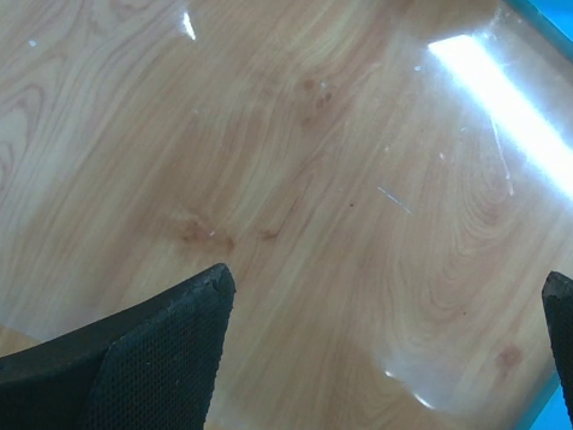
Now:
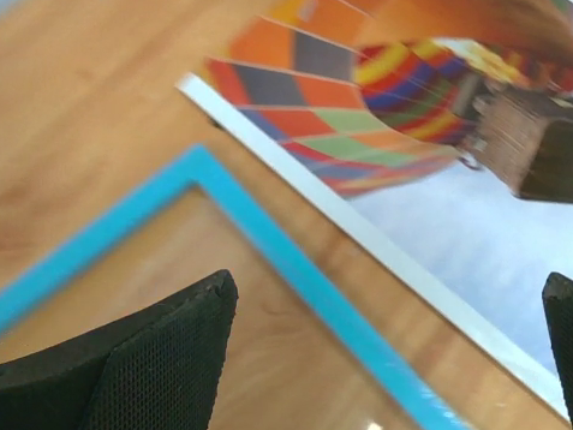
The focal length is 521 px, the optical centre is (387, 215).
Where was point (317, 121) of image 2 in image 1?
out of view
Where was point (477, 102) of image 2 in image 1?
out of view
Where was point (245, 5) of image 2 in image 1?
out of view
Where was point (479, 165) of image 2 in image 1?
out of view
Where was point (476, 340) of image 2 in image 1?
out of view
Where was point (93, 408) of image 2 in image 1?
on the gripper
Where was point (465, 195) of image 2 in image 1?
out of view
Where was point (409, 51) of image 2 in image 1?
out of view
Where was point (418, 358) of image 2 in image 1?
out of view
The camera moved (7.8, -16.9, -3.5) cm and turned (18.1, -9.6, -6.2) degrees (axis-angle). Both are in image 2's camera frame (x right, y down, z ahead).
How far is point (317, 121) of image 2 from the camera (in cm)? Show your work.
Same point in image 1: out of view, so can't triangulate
Depth by eye ≈ 39.7 cm
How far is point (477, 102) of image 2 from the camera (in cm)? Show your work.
Same point in image 1: out of view, so can't triangulate
Depth by eye ≈ 40.9 cm
